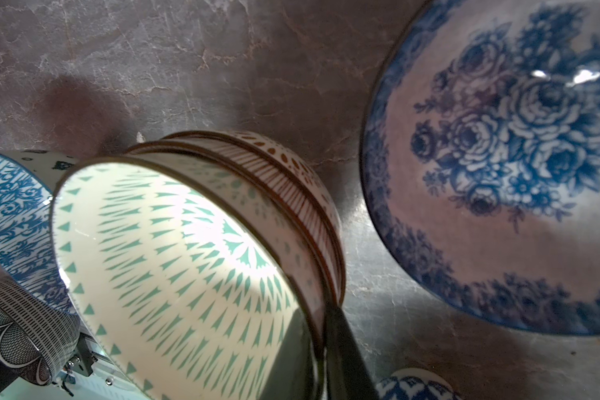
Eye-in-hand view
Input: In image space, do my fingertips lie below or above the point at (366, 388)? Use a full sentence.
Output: In the 2D image, the fingertips are above the point at (366, 388).
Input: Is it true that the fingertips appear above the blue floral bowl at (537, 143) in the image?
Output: No.
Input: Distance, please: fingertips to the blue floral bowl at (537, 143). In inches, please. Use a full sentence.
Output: The blue floral bowl at (537, 143) is located 4.6 inches from the end effector's fingertips.
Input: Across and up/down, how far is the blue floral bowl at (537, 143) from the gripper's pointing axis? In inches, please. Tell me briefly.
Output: It's 3.8 inches to the right and 1.8 inches up.
